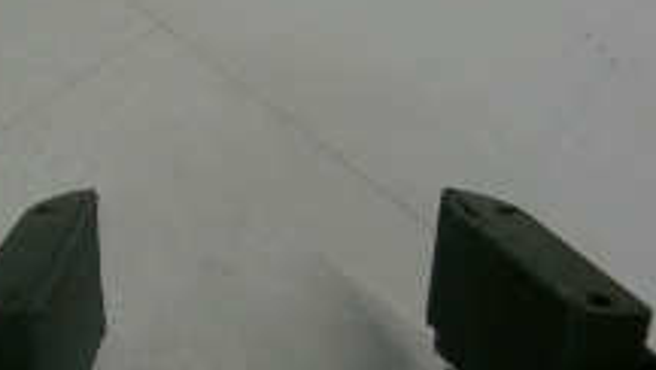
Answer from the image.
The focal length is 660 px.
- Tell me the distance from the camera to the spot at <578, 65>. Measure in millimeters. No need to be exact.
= 170
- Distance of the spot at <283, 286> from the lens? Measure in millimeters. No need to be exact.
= 123
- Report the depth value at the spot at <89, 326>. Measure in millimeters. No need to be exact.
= 85
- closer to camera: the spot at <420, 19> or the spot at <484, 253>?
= spot at <484, 253>
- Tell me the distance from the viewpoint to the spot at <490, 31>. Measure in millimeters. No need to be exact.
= 172
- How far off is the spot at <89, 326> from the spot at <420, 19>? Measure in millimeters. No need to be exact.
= 117
